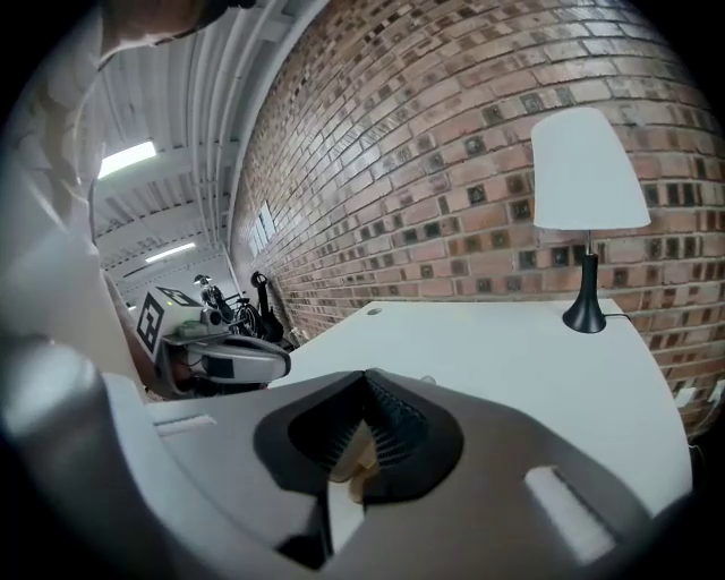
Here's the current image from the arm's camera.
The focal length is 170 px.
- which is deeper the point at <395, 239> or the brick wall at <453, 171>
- the point at <395, 239>
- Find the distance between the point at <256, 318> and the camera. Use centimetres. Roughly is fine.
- roughly 171cm
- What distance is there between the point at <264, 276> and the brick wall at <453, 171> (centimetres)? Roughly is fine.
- roughly 212cm
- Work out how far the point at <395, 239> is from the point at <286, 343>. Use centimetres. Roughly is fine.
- roughly 209cm
